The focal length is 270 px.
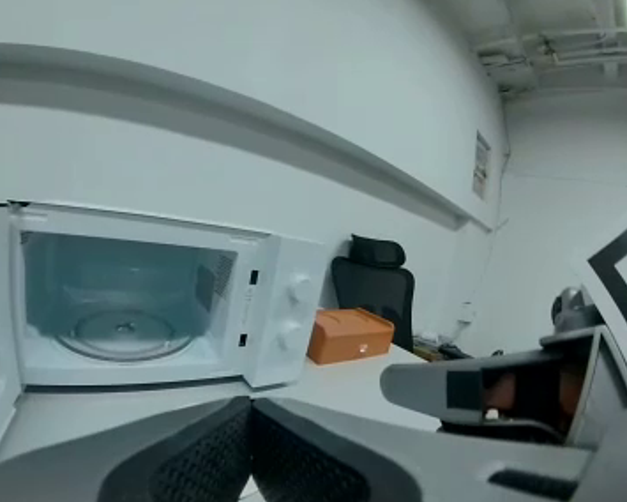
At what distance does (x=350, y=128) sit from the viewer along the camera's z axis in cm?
122.8

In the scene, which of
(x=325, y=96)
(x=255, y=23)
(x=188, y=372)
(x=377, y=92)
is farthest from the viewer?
(x=377, y=92)

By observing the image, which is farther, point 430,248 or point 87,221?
point 430,248

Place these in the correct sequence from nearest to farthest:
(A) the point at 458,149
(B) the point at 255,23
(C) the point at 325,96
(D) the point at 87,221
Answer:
(D) the point at 87,221, (B) the point at 255,23, (C) the point at 325,96, (A) the point at 458,149

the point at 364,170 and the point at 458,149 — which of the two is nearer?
the point at 364,170

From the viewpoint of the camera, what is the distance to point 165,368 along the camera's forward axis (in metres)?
0.31

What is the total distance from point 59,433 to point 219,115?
1.10 meters

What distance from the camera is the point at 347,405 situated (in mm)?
414

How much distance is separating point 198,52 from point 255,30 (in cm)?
26.2

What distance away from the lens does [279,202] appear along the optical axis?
120.2cm

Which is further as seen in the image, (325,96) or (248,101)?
(325,96)

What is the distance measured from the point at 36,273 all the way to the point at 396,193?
182.3 centimetres

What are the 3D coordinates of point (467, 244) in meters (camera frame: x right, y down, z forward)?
(1.513, -0.075, 2.570)

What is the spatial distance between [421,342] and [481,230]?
149.6 cm

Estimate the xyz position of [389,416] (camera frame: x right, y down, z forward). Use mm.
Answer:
(138, 271, 406)

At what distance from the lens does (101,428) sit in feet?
0.68

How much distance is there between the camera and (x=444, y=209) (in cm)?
223.0

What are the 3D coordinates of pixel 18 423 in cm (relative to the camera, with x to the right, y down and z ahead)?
(-32.2, 19.6, 14.7)

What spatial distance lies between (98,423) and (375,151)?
4.815ft

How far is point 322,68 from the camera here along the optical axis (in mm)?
1080

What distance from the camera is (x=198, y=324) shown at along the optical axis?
46.4 centimetres

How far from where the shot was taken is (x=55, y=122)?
1.918 ft

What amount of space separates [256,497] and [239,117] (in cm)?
117.7
